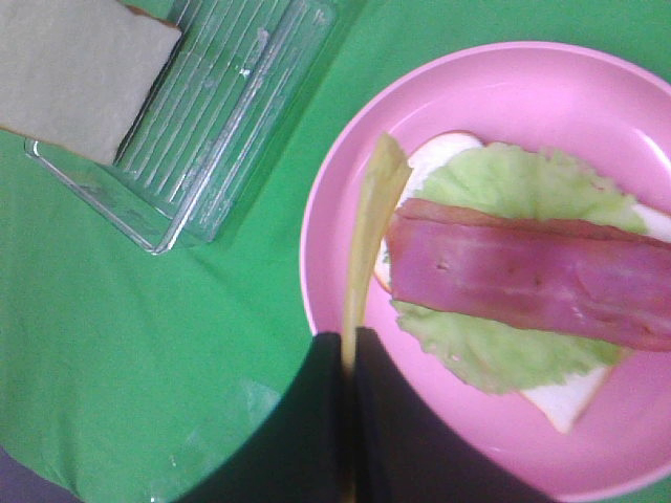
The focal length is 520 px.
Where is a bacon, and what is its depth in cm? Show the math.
Pixel: (567, 277)
Edges: (522, 327), (541, 221)
Span in the image = √((541 - 522)² + (327 - 221)²) = 108 px
Real span ≈ 4.9 cm
Depth = focal length × real span / span in the image = 520 × 4.9 / 108 = 23.6 cm
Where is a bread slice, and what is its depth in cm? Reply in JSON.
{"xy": [82, 62], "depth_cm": 32.3}
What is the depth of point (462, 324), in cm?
25.2
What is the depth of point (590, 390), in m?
0.235
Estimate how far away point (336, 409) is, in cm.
8.9
